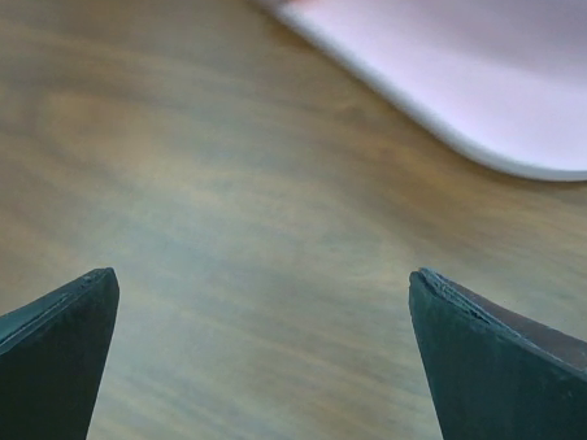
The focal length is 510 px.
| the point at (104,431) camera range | 0.281 metres |
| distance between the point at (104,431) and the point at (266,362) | 0.100 metres |
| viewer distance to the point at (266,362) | 0.281 metres |
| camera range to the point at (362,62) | 0.296 metres |
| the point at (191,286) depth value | 0.298 metres |
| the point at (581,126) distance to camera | 0.267 metres |
